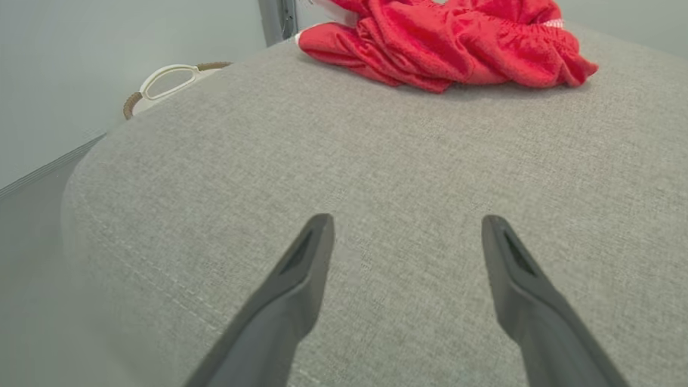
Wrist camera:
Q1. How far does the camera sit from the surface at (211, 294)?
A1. 18.3 cm

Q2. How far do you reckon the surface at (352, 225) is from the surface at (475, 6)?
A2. 22.4 cm

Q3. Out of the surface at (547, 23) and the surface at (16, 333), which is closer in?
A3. the surface at (547, 23)

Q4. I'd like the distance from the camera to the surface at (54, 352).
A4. 43.3 cm

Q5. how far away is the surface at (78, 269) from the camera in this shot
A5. 22.9 cm

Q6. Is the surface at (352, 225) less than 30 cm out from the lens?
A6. yep

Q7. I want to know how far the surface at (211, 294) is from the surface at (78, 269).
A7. 10.1 cm

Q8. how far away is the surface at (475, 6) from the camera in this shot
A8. 29.4 cm

